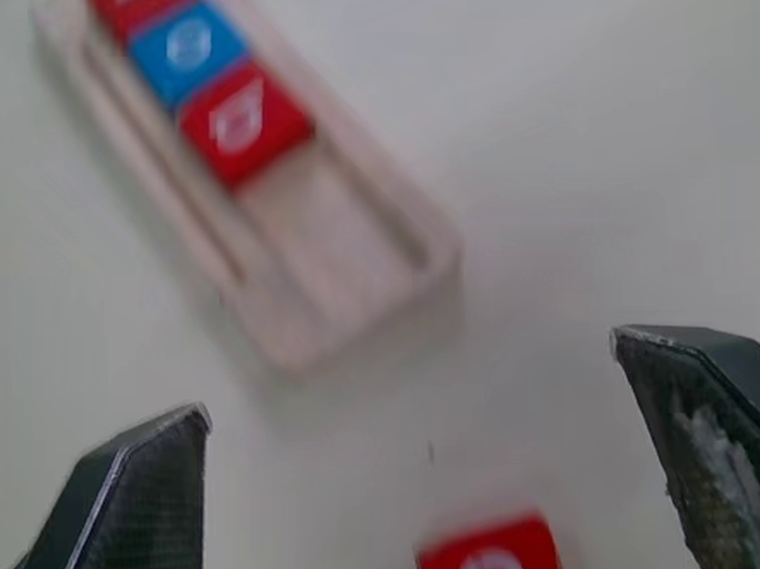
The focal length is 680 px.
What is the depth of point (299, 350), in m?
0.168
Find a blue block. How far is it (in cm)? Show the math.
Position in the image: (194, 45)
Edge pixels: (147, 77), (225, 22)
Size in the image = sqrt((225 - 147)^2 + (77 - 22)^2) = 95 px
True size: about 2.9 cm
Depth = focal length * true size / size in the image = 680 * 2.9 / 95 = 20.8 cm
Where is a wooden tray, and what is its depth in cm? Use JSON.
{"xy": [319, 247], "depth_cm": 17.8}
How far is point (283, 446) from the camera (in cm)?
16.1
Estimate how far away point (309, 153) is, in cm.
18.8
